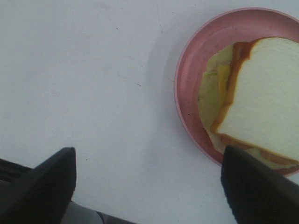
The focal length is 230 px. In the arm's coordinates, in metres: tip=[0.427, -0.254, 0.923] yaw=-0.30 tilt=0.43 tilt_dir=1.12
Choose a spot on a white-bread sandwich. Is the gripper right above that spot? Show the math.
White-bread sandwich: pixel (261, 98)
Going straight down, the gripper lands at: (136, 135)
Error right in the image ≈ 0.137 m
Error up in the image ≈ 0.045 m
Image right, in the arm's axes = (cos(yaw), sin(yaw)) = (cos(-0.30), sin(-0.30)) = (0.955, -0.296)
Image up, in the arm's axes = (-sin(yaw), cos(yaw)) = (0.296, 0.955)
Move = error right · image right + error up · image up = 0.137 · (0.955, -0.296) + 0.045 · (0.296, 0.955) = (0.144, 0.002) m
Goal = tip + move = (0.427, -0.254) + (0.144, 0.002) = (0.571, -0.252) m
Distance to move = √(0.144² + 0.002²) = 0.144 m
Lined up (within 0.02 m)? 0.144 ≥ 0.02, so no
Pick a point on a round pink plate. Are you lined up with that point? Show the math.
Round pink plate: pixel (186, 70)
Going straight down, the gripper lands at: (136, 135)
Error right in the image ≈ 0.065 m
Error up in the image ≈ 0.085 m
Image right, in the arm's axes = (cos(yaw), sin(yaw)) = (cos(-0.30), sin(-0.30)) = (0.955, -0.296)
Image up, in the arm's axes = (-sin(yaw), cos(yaw)) = (0.296, 0.955)
Move = error right · image right + error up · image up = 0.065 · (0.955, -0.296) + 0.085 · (0.296, 0.955) = (0.087, 0.062) m
Goal = tip + move = (0.427, -0.254) + (0.087, 0.062) = (0.514, -0.192) m
Distance to move = √(0.087² + 0.062²) = 0.107 m
Lined up (within 0.02 m)? 0.107 ≥ 0.02, so no
